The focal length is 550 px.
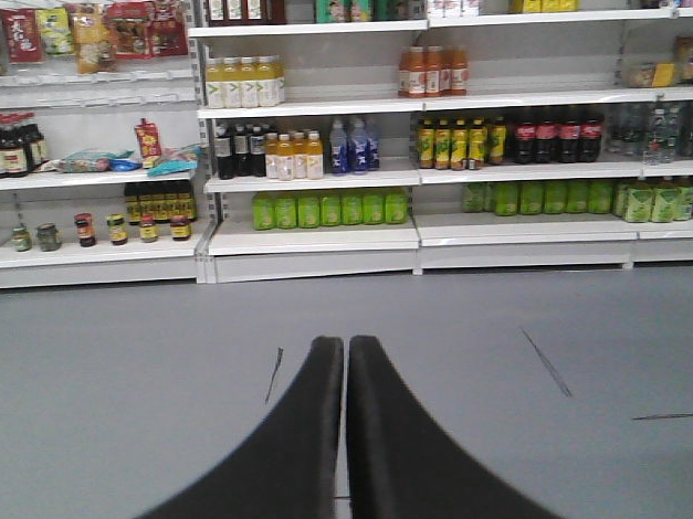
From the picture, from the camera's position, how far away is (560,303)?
2.114 m

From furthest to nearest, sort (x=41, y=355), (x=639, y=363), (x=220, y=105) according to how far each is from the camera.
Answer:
(x=220, y=105)
(x=41, y=355)
(x=639, y=363)

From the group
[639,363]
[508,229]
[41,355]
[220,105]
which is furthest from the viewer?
[508,229]

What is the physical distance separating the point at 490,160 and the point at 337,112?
710mm

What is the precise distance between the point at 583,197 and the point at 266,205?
1.432 m

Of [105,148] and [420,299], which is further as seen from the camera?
[105,148]

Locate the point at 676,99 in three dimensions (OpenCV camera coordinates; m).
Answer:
(1.319, -0.640, 2.189)

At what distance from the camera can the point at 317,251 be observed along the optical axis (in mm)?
2322

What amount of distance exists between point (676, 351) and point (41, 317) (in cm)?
228.5

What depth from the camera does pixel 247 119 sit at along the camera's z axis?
92.88 inches

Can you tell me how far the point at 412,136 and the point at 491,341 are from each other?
1.098 metres

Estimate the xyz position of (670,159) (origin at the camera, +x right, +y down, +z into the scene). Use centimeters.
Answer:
(136.8, -42.4, 232.7)

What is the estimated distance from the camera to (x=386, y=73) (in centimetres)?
242.6

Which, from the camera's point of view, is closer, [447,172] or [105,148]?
[447,172]

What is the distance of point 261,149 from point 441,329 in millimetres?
1058

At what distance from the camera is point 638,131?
7.859 feet

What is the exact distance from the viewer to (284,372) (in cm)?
175.8

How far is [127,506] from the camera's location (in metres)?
1.297

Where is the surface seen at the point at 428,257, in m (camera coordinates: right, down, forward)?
(0.349, -0.006, 2.350)

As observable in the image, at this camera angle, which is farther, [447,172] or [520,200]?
[520,200]

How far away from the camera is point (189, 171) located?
7.352 ft

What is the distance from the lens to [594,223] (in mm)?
2421

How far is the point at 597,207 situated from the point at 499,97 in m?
0.727
